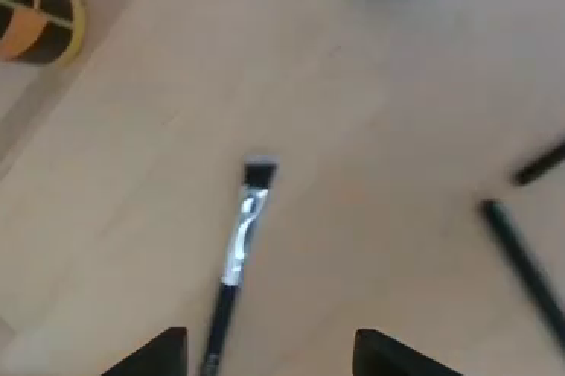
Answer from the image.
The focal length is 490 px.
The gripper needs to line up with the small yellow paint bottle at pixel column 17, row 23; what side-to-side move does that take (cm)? left 7.1
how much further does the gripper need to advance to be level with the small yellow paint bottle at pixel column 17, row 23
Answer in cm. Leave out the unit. 6.3
